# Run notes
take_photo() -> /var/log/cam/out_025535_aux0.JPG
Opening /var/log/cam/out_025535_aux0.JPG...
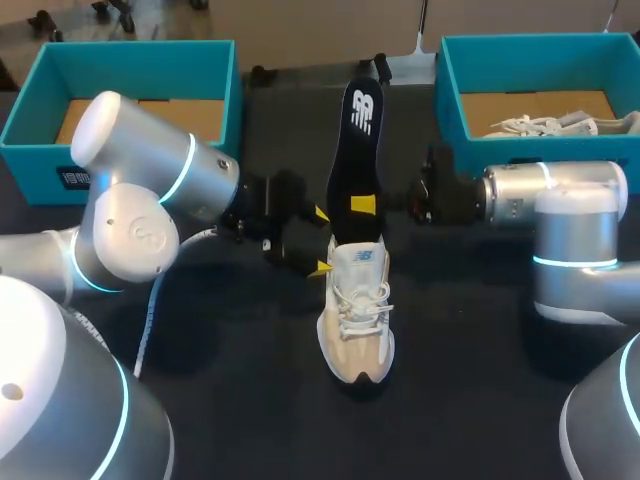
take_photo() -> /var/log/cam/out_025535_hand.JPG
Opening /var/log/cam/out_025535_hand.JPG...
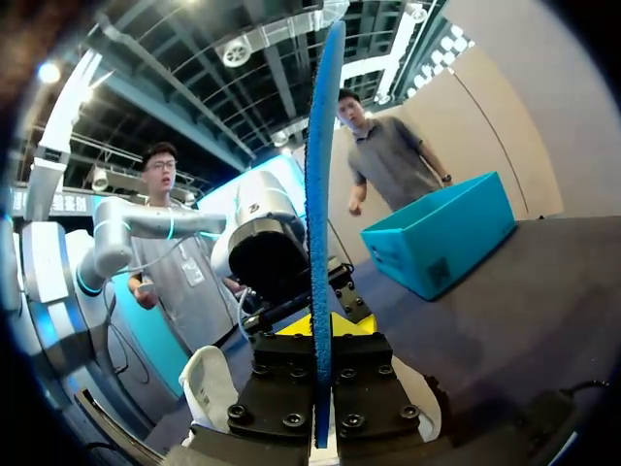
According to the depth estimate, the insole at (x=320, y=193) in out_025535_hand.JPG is 0.068m from the camera.
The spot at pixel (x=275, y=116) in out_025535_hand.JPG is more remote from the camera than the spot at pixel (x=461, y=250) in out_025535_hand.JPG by 5.128m.
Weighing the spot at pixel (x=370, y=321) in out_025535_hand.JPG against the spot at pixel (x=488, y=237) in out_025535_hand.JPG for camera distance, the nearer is the spot at pixel (x=370, y=321) in out_025535_hand.JPG.
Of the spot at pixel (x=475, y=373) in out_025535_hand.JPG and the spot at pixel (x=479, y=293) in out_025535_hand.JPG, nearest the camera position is the spot at pixel (x=475, y=373) in out_025535_hand.JPG.
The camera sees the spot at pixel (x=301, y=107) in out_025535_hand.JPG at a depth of 5.254m.
